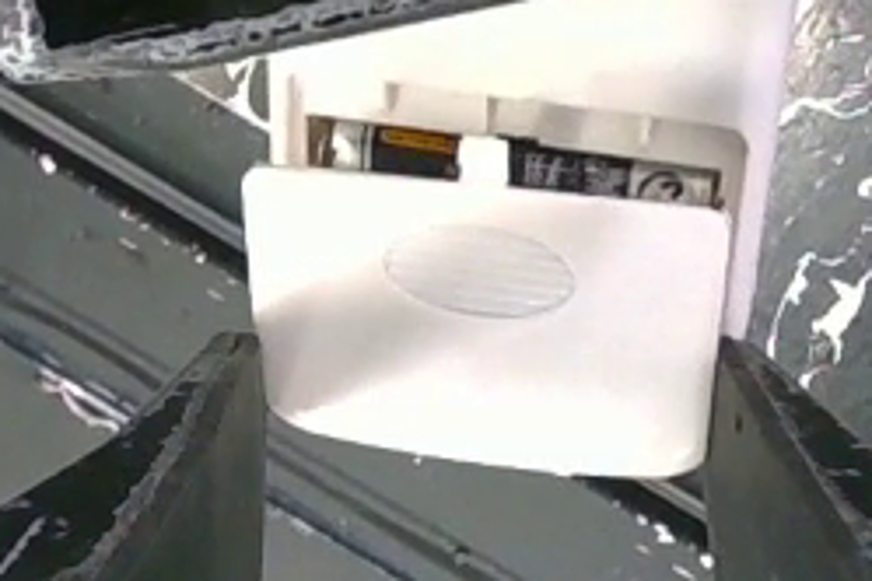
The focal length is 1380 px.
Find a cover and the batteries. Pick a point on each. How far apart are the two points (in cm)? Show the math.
Cover: pixel (495, 316), depth ≈ 13.7 cm
Batteries: pixel (537, 169), depth ≈ 13.5 cm
Offset in the image plane ≈ 1.5 cm
Depth offset = 13.7 − 13.5 = 0.2 cm
Total distance = √(offset in the image plane² + depth offset²) = √(1.5² + 0.2²) = 1.5 cm
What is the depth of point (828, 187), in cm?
33.3
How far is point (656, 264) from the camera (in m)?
0.133
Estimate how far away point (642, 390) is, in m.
0.139
